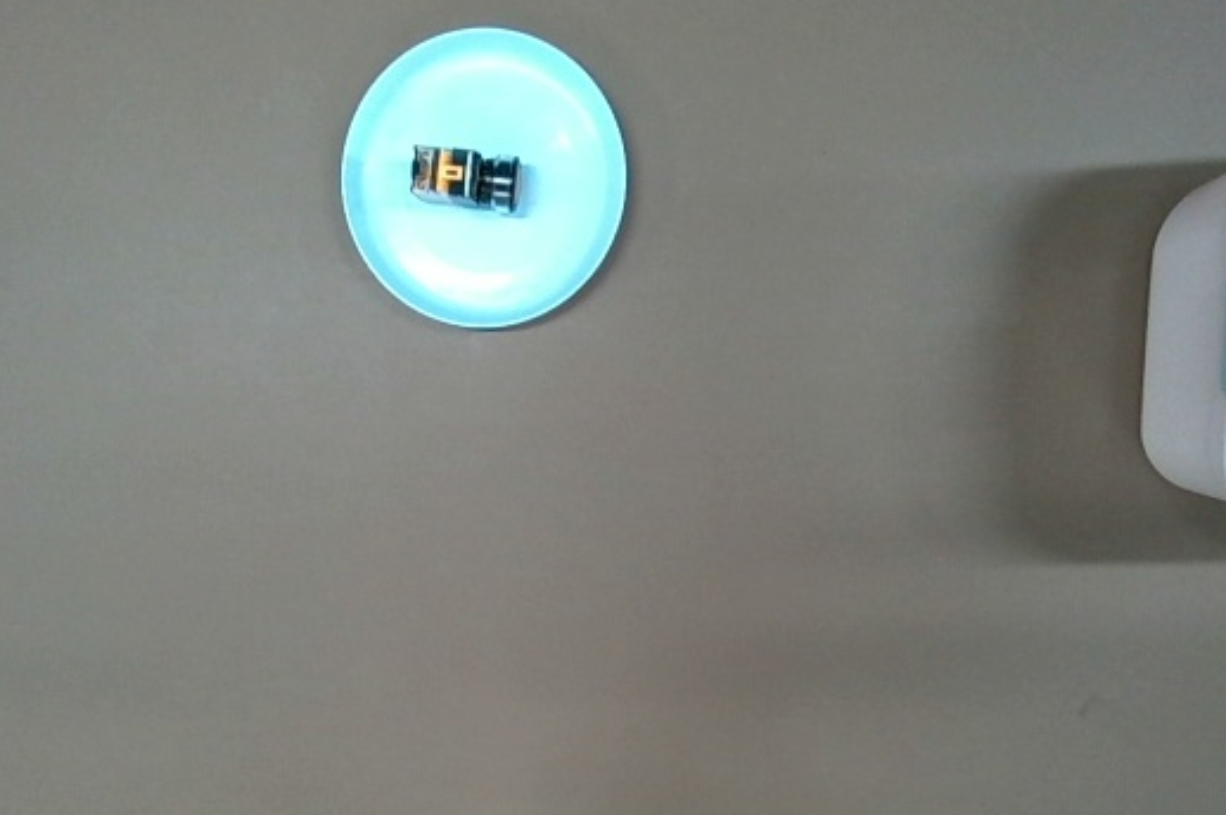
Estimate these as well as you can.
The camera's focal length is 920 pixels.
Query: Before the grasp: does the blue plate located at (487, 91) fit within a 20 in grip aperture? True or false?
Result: True.
